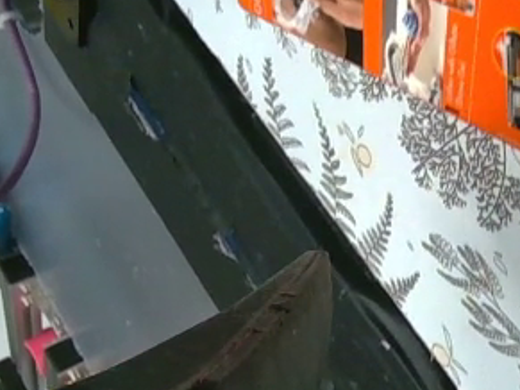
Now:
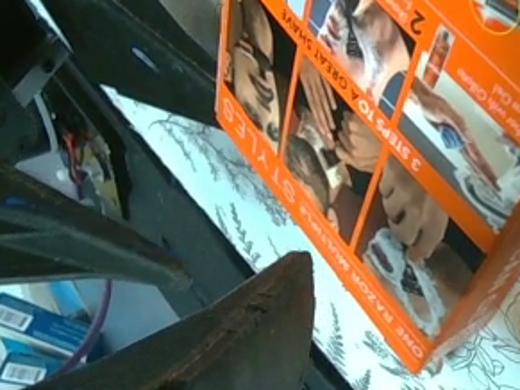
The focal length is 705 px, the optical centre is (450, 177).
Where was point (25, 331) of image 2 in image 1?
out of view
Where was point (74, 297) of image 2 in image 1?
out of view
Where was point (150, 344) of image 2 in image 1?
on the gripper
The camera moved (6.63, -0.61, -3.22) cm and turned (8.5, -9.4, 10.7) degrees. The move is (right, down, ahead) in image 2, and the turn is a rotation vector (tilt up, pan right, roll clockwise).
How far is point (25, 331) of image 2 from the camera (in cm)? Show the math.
In image 1: out of view, so can't triangulate
Depth by eye ≈ 72.9 cm
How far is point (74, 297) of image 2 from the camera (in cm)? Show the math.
In image 1: out of view, so can't triangulate
Depth by eye ≈ 77.8 cm
